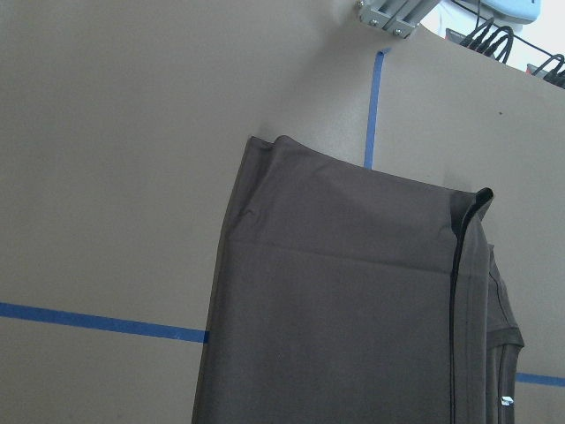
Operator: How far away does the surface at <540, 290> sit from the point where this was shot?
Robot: around 493 millimeters
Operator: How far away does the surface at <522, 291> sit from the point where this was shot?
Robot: around 483 millimeters
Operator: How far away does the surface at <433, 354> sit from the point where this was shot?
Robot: around 422 millimeters
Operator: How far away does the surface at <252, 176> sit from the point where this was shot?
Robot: around 400 millimeters
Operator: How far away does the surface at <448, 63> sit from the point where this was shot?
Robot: around 522 millimeters
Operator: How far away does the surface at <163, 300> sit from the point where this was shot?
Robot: around 349 millimeters
